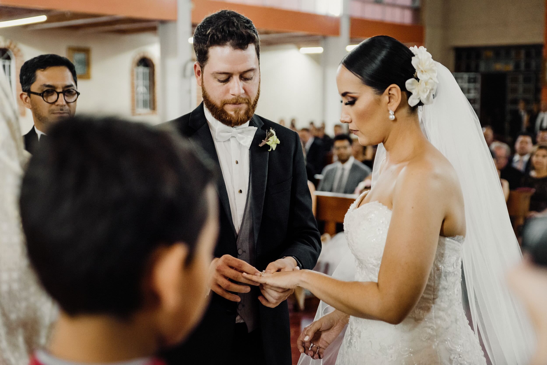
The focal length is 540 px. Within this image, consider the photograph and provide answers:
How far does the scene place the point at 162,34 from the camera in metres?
10.7

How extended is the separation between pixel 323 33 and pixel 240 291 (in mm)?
12660

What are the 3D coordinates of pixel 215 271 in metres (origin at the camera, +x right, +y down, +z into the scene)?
(-0.20, 0.30, 1.81)

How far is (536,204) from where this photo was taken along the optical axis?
6.18m

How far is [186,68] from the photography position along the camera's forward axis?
10.5 metres

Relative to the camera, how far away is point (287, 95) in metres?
18.9

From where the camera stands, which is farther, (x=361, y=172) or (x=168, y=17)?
(x=168, y=17)

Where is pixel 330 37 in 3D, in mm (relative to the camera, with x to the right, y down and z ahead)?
(1494, -3820, 14156)

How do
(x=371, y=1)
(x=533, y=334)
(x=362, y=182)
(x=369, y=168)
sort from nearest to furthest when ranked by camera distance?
1. (x=533, y=334)
2. (x=362, y=182)
3. (x=369, y=168)
4. (x=371, y=1)

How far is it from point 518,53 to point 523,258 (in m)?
18.5

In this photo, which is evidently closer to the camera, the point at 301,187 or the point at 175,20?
the point at 301,187

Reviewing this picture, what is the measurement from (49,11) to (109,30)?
395 cm

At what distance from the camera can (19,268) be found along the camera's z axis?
1.11 metres

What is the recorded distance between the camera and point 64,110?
94.7 inches

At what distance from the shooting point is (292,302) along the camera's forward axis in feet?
18.1

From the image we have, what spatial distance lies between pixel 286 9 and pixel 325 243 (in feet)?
28.0

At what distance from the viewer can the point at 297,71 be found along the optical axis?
744 inches

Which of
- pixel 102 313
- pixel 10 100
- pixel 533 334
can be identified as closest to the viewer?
pixel 102 313

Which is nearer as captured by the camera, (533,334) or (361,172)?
(533,334)

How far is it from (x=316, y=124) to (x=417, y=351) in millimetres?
16705

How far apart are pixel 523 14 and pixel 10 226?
60.3ft

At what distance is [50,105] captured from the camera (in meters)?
2.39

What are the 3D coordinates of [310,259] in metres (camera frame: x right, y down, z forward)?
(0.14, 0.29, 2.05)
